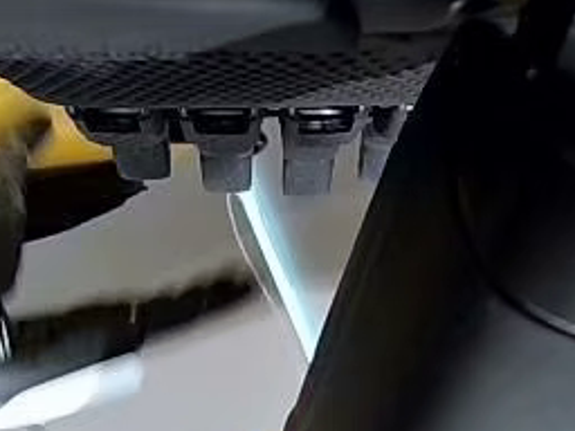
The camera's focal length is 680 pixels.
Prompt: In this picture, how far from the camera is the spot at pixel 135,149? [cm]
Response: 14.4

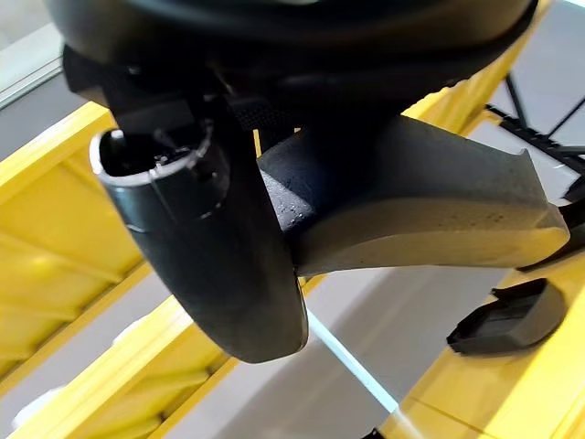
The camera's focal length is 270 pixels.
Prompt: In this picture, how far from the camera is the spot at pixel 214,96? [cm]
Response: 6.1

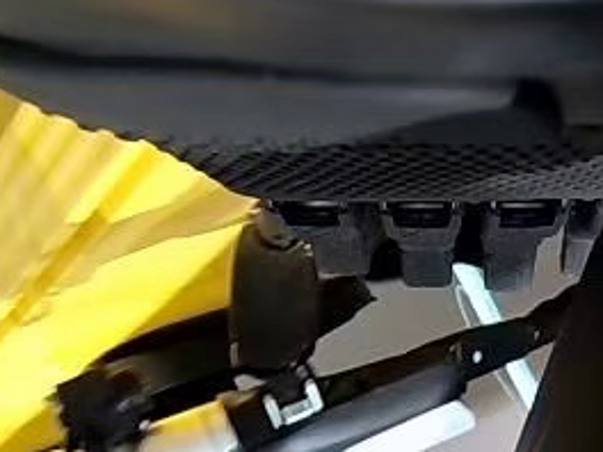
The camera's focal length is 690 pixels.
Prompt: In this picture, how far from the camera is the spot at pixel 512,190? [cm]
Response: 9.1

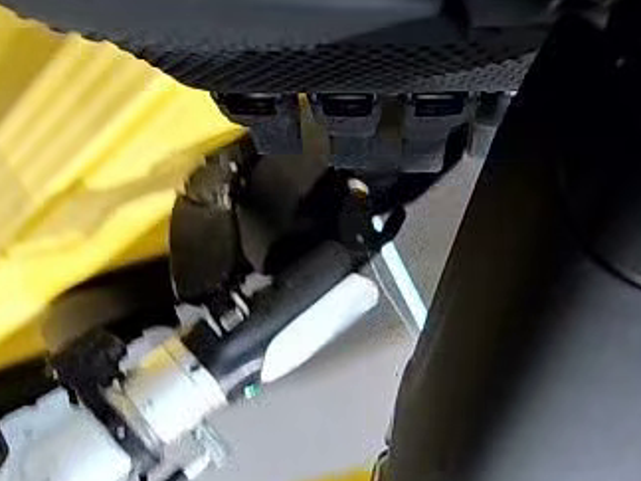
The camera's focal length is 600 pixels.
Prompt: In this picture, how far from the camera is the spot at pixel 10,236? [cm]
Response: 37.0

